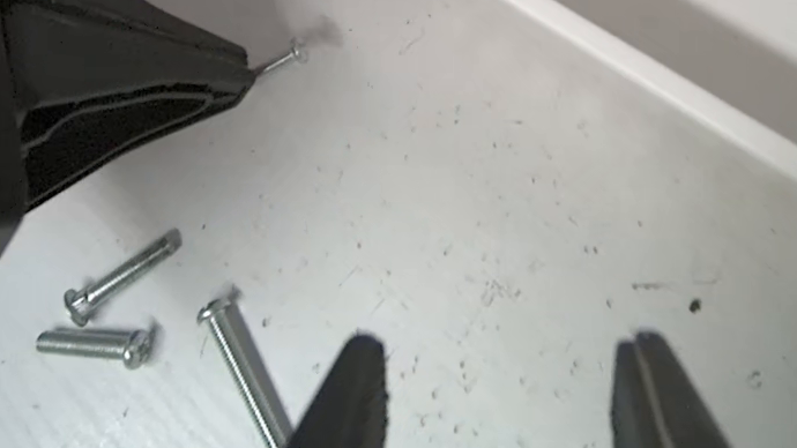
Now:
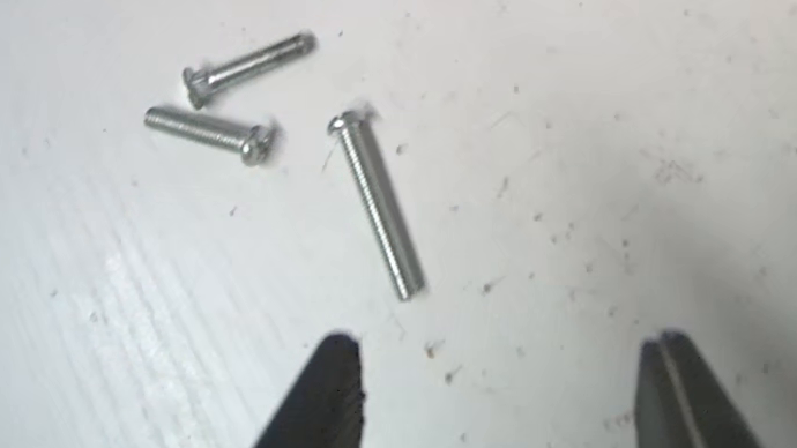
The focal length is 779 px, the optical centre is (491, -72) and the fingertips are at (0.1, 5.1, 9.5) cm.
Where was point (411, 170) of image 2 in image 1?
[276, 339]
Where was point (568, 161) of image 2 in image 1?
[408, 301]
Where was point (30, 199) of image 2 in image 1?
out of view
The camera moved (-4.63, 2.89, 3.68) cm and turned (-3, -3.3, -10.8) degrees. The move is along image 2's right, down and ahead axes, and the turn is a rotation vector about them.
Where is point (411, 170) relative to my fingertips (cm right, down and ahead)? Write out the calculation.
Match in image 1: (276, 339)
Lens distortion: small
Without the rotation = (276, 339) rotated by (3, 3.3, 10.8) degrees = (262, 241)
Parallax in x = 262 − 411 = -149 px
Pixels from centre = 262 − 491 = -229 px
Depth = (focal length × move right − pixels from centre × move ahead) ÷ parallax = (779 × (-4.63) − (-229) × 3.68) ÷ (-149) = (-3606.77 − (-842.72)) ÷ (-149) = -2764.05 ÷ (-149) = 18.6 cm
Right of the camera ≈ -1.9 cm
Down from the camera ≈ 5.4 cm
Offset = (right, down, depth) − fingertips = (-1.9, 5.4, 18.6) − (0.1, 5.1, 9.5) = (-2.0, 0.3, 9.1) cm
Would closing now pinch that exact spot? no
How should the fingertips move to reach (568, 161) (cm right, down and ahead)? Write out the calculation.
Match in image 1: (408, 301)
Lens distortion: small
Without the rotation = (408, 301) rotated by (3, 3.3, 10.8) degrees = (392, 233)
Parallax in x = 392 − 568 = -176 px
Pixels from centre = 392 − 491 = -99 px
Depth = (focal length × move right − pixels from centre × move ahead) ÷ parallax = (779 × (-4.63) − (-99) × 3.68) ÷ (-176) = (-3606.77 − (-364.32)) ÷ (-176) = -3242.45 ÷ (-176) = 18.4 cm
Right of the camera ≈ 1.8 cm
Down from the camera ≈ 5.2 cm
Offset = (right, down, depth) − fingertips = (1.8, 5.2, 18.4) − (0.1, 5.1, 9.5) = (1.7, 0.1, 8.9) cm
Would closing now pinch that exact spot? no
